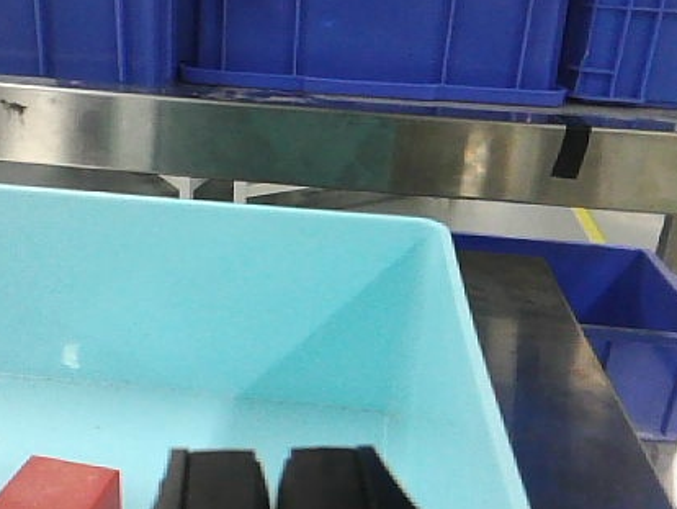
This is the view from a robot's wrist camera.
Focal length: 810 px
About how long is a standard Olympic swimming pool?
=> An Olympic swimming pool is 50 metres long.
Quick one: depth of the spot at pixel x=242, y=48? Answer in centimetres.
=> 74.5 centimetres
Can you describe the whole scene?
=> A light blue bin fills much of the view, with a red block in its lower left and dark gripper fingers at the bottom edge. Behind it, dark blue plastic crates sit on a metal surface. Another dark blue bin is on the right, and a pale floor with a yellow line shows in the background.
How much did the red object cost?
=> Can't tell from the photo.
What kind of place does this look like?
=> It looks like an industrial workspace, such as a workshop or warehouse.
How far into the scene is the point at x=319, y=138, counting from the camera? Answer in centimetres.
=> 58.1 centimetres
